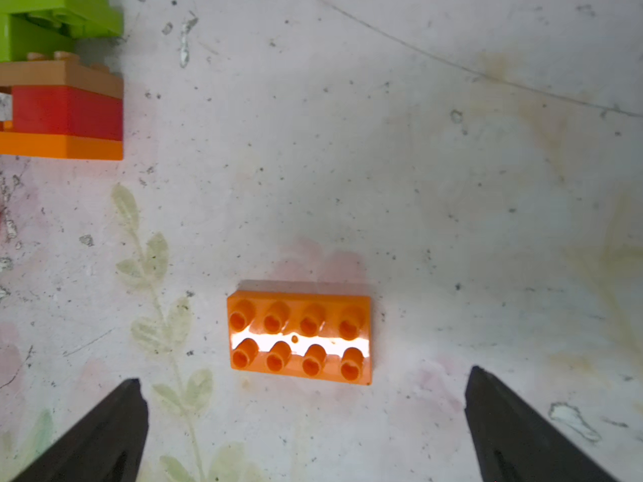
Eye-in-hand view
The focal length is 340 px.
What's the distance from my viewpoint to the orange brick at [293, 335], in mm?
About 145 millimeters

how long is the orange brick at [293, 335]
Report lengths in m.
About 0.06 meters

